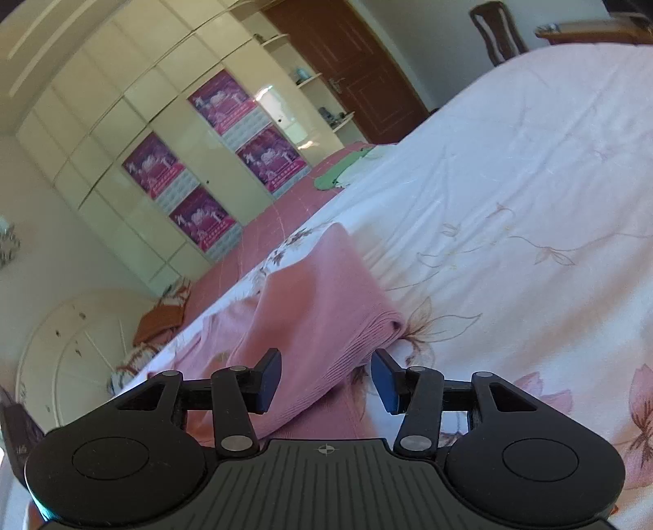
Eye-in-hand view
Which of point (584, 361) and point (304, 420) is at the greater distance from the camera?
Point (304, 420).
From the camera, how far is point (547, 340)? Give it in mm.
124mm.
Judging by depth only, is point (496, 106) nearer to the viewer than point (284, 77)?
Yes.
